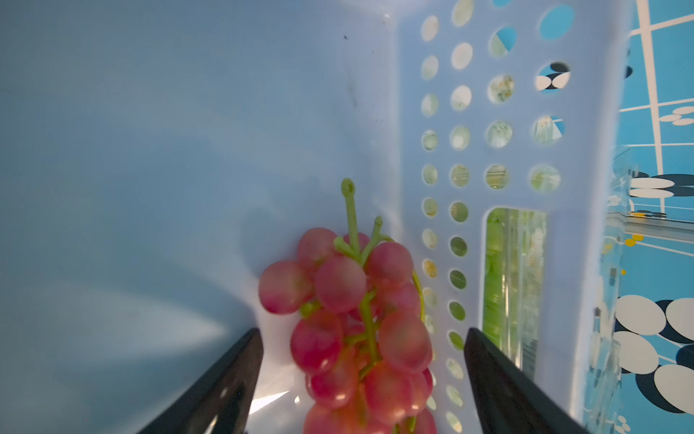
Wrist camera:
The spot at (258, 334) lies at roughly 9 cm from the camera.
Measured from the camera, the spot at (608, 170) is 7 cm away.
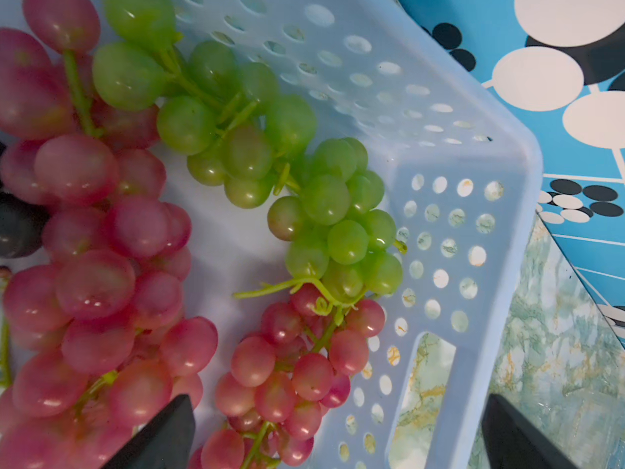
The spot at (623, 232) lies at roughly 32 cm from the camera.
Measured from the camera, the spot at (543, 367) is 38 cm away.
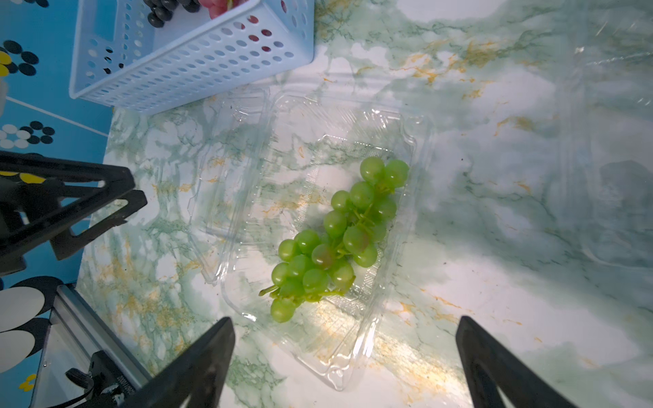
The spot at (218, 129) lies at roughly 29 cm from the camera.
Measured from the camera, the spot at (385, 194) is 18 cm away.
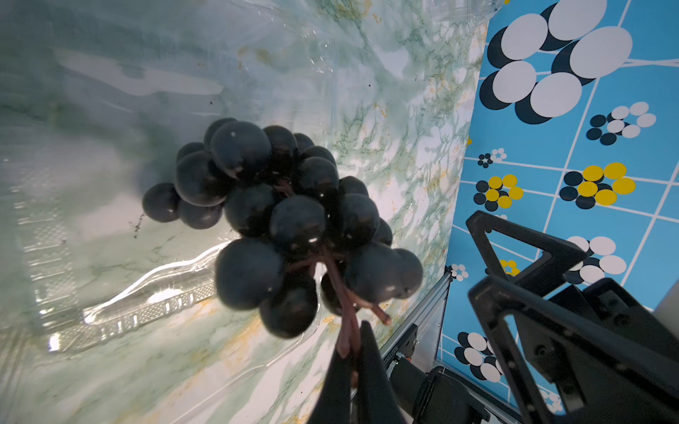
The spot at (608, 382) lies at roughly 8 cm from the camera.
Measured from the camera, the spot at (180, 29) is 12 cm away.
